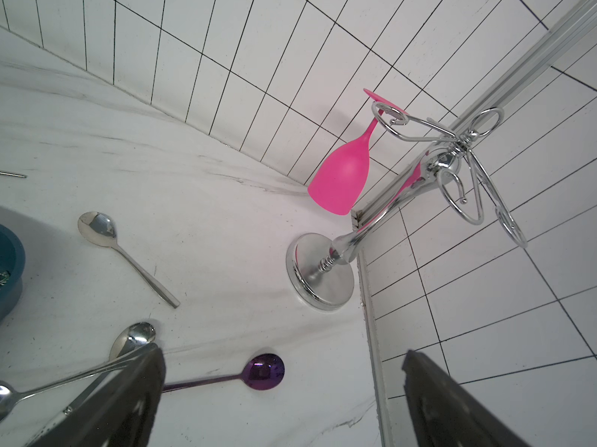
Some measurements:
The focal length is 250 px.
the purple spoon at (265, 371) L/R: Left.
the purple spoon at (265, 371) height off gripper centerline, wrist view: 21.8cm down.
